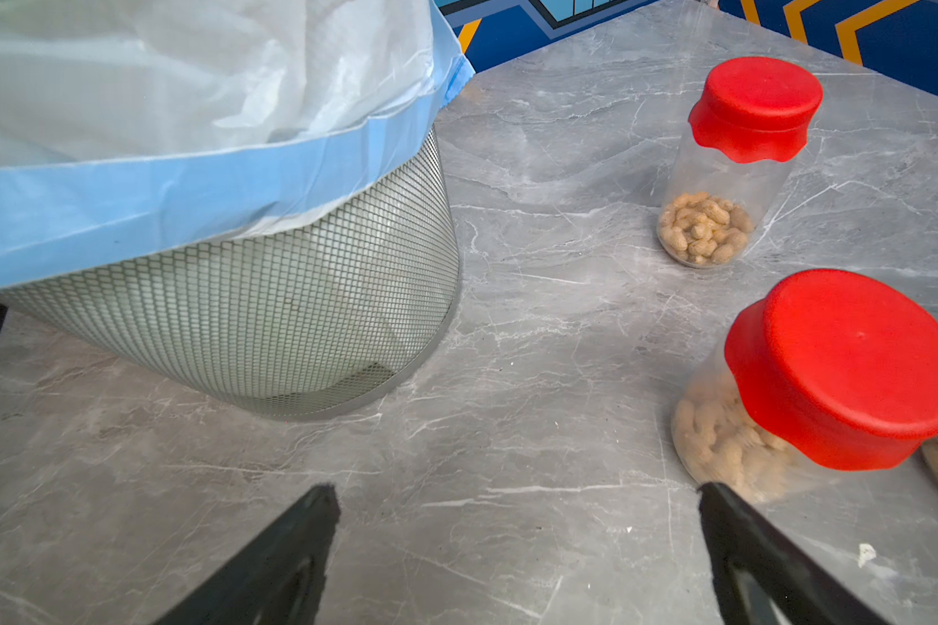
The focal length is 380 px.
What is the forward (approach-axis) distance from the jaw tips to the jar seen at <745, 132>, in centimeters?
~18.2 centimeters.
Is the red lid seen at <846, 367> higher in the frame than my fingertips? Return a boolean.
True.
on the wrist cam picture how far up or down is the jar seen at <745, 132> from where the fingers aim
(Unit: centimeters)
6.4 centimeters up.
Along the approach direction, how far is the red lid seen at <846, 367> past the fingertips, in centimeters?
~4.8 centimeters.
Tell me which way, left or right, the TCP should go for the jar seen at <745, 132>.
Right.
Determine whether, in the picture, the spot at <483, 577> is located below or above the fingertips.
Below.
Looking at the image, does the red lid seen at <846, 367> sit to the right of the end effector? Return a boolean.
True
